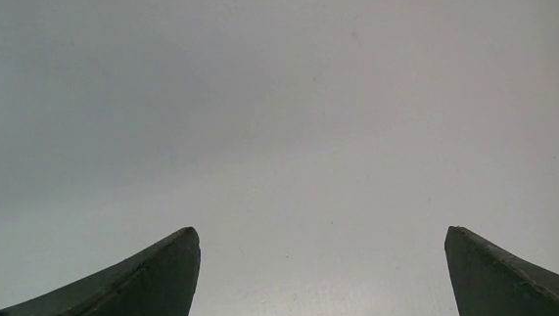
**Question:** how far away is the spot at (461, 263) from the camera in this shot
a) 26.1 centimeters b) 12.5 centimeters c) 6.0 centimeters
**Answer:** b

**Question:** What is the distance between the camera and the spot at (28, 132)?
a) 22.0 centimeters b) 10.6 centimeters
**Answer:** a

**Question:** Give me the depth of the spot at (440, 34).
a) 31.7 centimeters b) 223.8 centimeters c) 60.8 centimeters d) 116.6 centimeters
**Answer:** a

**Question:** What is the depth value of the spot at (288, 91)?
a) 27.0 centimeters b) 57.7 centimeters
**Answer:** a

